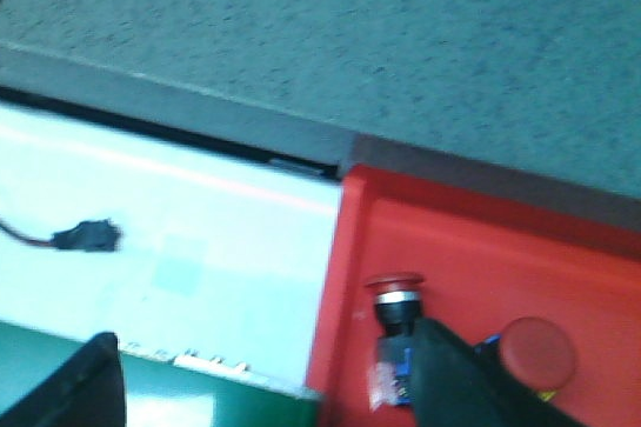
[INFO] gripper tip distance to the red tray at column 453, row 249: 0.31 metres
